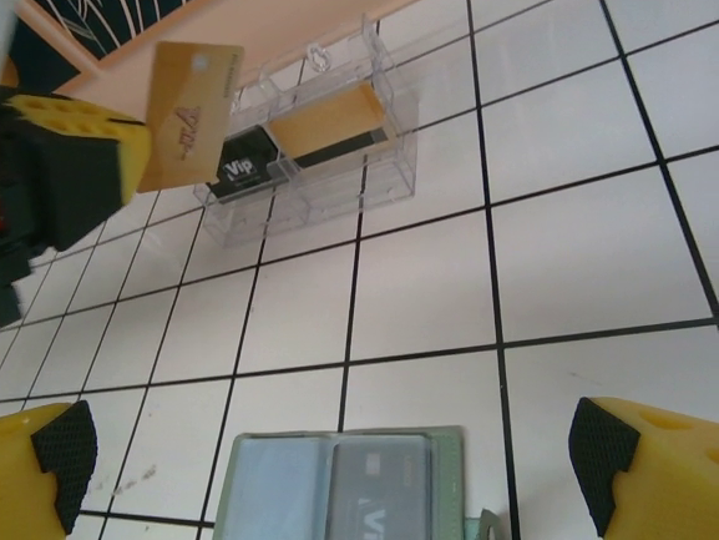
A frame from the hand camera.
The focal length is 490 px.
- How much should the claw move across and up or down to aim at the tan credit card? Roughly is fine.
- Left: 7 centimeters, up: 2 centimeters
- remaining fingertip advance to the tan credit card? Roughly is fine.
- Roughly 18 centimeters
